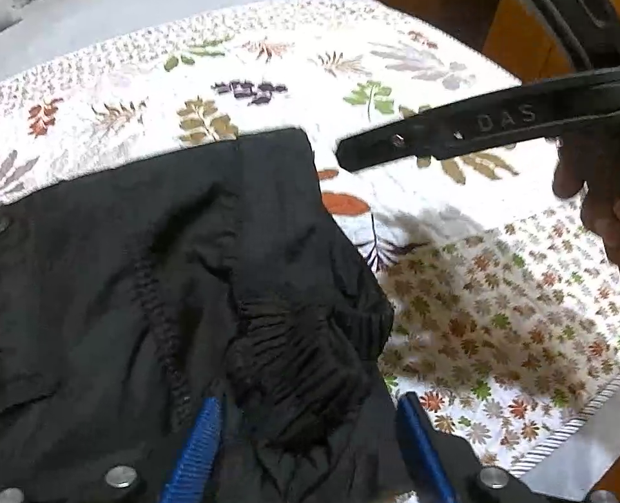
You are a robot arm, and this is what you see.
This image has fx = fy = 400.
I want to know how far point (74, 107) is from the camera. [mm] Point (74, 107) has a depth from the camera of 410 mm.
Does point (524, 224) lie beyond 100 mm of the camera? Yes.
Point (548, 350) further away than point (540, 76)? No.
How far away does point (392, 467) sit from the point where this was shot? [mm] The depth of point (392, 467) is 165 mm.
